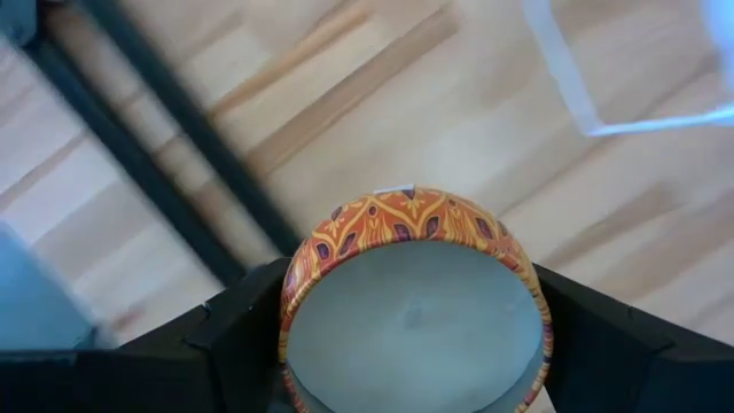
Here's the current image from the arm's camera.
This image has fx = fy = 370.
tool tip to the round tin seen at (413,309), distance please 22 millimetres.
